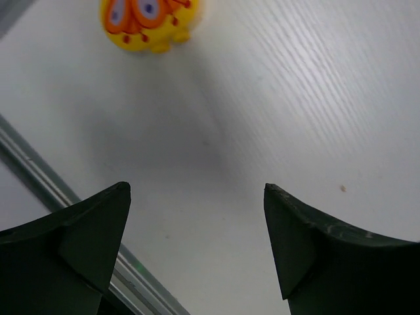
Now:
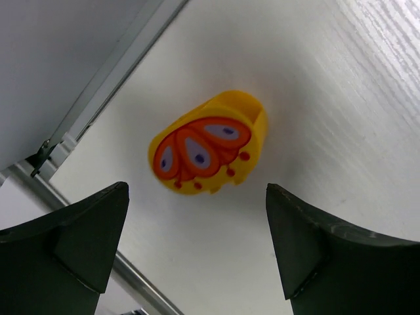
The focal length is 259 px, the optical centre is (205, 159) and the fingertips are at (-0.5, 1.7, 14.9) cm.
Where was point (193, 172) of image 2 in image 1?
[141, 24]
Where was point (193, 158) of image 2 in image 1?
[143, 7]
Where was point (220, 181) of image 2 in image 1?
[165, 31]
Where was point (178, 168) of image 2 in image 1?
[127, 20]
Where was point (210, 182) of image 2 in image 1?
[156, 32]
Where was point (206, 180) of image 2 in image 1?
[152, 31]
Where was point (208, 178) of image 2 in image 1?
[154, 29]
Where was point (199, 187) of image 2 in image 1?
[146, 39]
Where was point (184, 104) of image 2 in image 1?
out of view
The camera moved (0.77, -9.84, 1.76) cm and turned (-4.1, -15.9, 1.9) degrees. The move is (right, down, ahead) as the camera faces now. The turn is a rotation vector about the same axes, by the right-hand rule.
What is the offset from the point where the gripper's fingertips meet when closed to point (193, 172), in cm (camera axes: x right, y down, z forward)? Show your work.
Same point in image 1: (141, 24)
Lens distortion: small
With the camera's turn undone = (141, 24) rotated by (4.1, 15.9, -1.9) degrees = (208, 5)
Shift in y = 5 − 172 = -167 px
Pixels from centre = 5 − 159 = -154 px
Depth = (focal length × move down − pixels from centre × move ahead) / shift = (259 × (-9.84) − (-154) × 1.76) / (-167) = (-2548.56 − (-271.04)) / (-167) = -2277.52 / (-167) = 13.6 cm
Right of the camera = (x − centre x) × depth / focal length = (193 − 205) × 13.6 / 259 = -0.6 cm
Down from the camera = (y − centre y) × depth / focal length = (172 − 159) × 13.6 / 259 = 0.7 cm
From the fingertips = (right, down, depth) − fingertips = (-0.6, 0.7, 13.6) − (-0.5, 1.7, 14.9) = (-0.1, -1.0, -1.3) cm
Between the fingers? maybe
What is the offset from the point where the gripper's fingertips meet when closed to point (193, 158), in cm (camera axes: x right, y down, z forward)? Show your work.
Same point in image 1: (143, 7)
Lens distortion: small
With the camera's turn undone = (143, 7) rotated by (4.1, 15.9, -1.9) degrees = (210, -13)
Shift in y = -13 − 158 = -171 px
Pixels from centre = -13 − 159 = -172 px
Depth = (focal length × move down − pixels from centre × move ahead) / shift = (259 × (-9.84) − (-172) × 1.76) / (-171) = (-2548.56 − (-302.72)) / (-171) = -2245.84 / (-171) = 13.1 cm
Right of the camera = (x − centre x) × depth / focal length = (193 − 205) × 13.1 / 259 = -0.6 cm
Down from the camera = (y − centre y) × depth / focal length = (158 − 159) × 13.1 / 259 = -0.1 cm
From the fingertips = (right, down, depth) − fingertips = (-0.6, -0.1, 13.1) − (-0.5, 1.7, 14.9) = (-0.1, -1.8, -1.8) cm
Between the fingers? no
